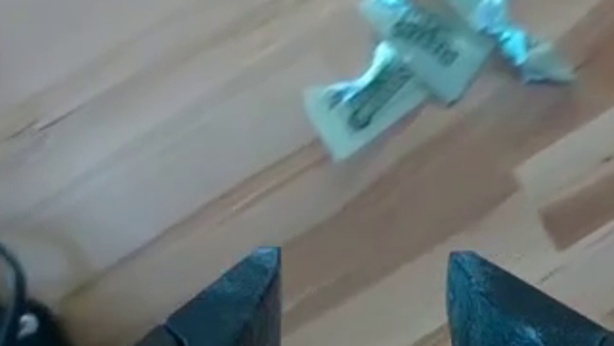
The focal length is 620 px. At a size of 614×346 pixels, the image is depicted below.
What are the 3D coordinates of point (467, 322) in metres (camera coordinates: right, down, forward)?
(0.026, 0.024, 0.101)

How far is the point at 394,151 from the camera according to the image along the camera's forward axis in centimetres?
27.1

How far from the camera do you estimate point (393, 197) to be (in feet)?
0.892

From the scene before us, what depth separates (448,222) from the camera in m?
0.273

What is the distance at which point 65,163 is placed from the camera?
0.265 metres

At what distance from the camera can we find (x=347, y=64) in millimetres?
269

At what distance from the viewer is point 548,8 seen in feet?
0.889

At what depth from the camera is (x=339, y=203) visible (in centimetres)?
27.1

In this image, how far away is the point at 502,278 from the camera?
3.72 inches

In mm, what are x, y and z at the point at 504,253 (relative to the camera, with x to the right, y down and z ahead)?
(88, 36, 275)

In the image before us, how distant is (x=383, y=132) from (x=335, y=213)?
41 millimetres

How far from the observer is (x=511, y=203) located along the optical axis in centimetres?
27.4

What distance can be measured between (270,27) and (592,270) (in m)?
0.180

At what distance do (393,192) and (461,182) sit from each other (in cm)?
3.1

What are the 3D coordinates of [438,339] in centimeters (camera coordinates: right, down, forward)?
(5.9, 7.4, 27.5)

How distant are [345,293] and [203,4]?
0.456ft

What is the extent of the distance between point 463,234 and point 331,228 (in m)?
0.059

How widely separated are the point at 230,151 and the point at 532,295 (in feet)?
0.637
